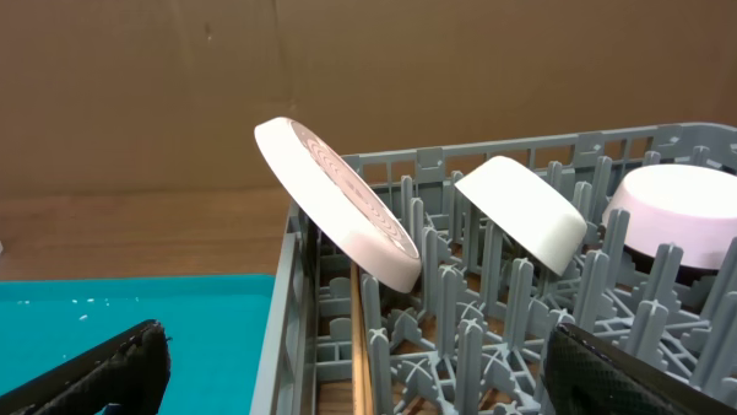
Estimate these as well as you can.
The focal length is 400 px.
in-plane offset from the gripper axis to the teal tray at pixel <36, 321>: 0.317 m left, 0.202 m down
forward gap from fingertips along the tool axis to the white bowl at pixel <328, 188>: 0.159 m
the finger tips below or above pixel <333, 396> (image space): above
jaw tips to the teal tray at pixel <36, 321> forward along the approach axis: 0.229 m
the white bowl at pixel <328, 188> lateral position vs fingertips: 0.018 m left
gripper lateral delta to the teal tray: 0.317 m left
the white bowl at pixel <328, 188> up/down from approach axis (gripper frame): 0.028 m down
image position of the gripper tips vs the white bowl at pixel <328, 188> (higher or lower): lower
